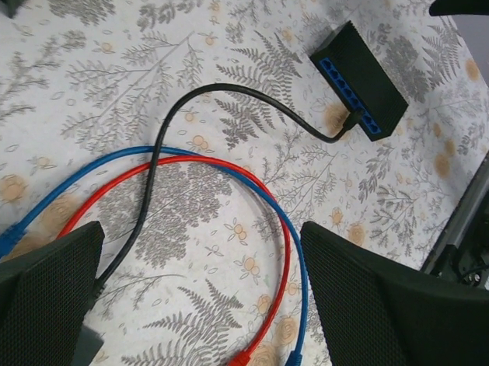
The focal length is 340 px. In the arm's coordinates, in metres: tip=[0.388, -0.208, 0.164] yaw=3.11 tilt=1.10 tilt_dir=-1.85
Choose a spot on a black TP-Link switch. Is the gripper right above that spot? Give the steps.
Black TP-Link switch: pixel (344, 61)
Spot straight below the gripper: (124, 232)
Error right in the picture ≈ 0.244 m
Error up in the picture ≈ 0.206 m
Picture right, in the arm's axes = (cos(yaw), sin(yaw)) = (cos(3.11), sin(3.11)) = (-1.000, 0.032)
Picture up, in the arm's axes = (-sin(yaw), cos(yaw)) = (-0.032, -1.000)
Move = error right × picture right + error up × picture up = 0.244 × (-1.000, 0.032) + 0.206 × (-0.032, -1.000) = (-0.251, -0.198) m
Goal = tip + move = (0.388, -0.208) + (-0.251, -0.198) = (0.137, -0.406) m
Distance to move = √((-0.251)² + (-0.198)²) = 0.320 m
Lined up (within 0.02 m)? 0.320 ≥ 0.02, so no
